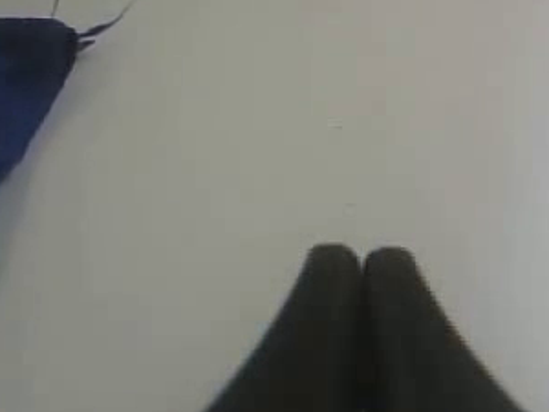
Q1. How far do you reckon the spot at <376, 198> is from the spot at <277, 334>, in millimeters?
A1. about 279 millimeters

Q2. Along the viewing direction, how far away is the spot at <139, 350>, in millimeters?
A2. about 313 millimeters

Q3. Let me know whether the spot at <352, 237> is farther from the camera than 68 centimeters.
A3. no

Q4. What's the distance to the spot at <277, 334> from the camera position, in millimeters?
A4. about 95 millimeters

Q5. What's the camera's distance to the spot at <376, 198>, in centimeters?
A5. about 37.0 centimeters

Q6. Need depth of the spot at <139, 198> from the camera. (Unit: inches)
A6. about 14.4 inches

